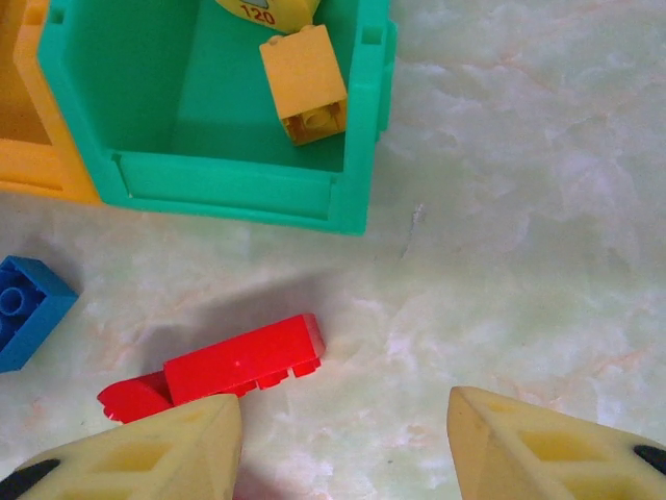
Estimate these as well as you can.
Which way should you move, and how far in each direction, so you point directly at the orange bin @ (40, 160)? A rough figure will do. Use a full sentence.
For a straight-on approach to the orange bin, shift the end effector 13 centimeters to the left and 3 centimeters up.
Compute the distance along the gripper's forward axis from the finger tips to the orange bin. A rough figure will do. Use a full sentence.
In the pointing direction, the distance still to close between the jaws and the orange bin is 11 centimeters.
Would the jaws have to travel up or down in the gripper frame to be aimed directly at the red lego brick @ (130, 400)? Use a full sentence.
For pointing at the red lego brick @ (130, 400), the required vertical shift in the tool frame is down.
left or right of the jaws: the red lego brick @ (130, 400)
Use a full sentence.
With the gripper as reference, the red lego brick @ (130, 400) sits to the left.
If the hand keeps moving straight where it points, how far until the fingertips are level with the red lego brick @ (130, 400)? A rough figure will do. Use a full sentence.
Along the tool axis, the red lego brick @ (130, 400) sits beyond the tool tip by 6 centimeters.
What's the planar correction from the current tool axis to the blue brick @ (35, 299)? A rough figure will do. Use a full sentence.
The sideways and vertical offset from the gripper's axis to the blue brick @ (35, 299) is 15 centimeters to the left and 3 centimeters down.
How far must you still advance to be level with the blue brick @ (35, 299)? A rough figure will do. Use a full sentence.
The forward distance from the fingertips along the gripper's axis to the blue brick @ (35, 299) is 10 centimeters.
